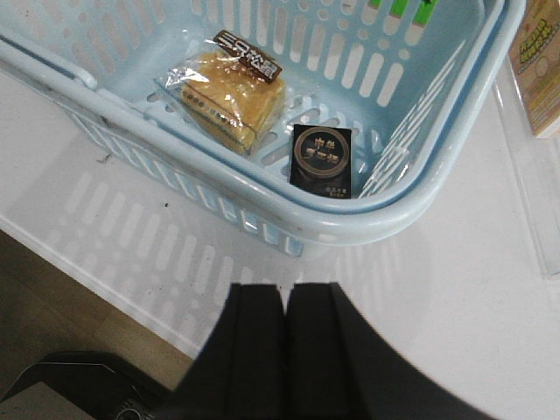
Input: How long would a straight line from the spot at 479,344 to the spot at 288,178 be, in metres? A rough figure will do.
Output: They're about 0.21m apart.
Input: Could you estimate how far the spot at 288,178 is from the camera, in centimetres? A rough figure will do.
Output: 39cm or so.
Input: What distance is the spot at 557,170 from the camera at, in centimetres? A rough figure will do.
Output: Maybe 43cm.
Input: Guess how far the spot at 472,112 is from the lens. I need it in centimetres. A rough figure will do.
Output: Maybe 22cm.
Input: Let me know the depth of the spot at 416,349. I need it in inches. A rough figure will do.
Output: The depth is 14in.
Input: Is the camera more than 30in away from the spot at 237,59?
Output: No
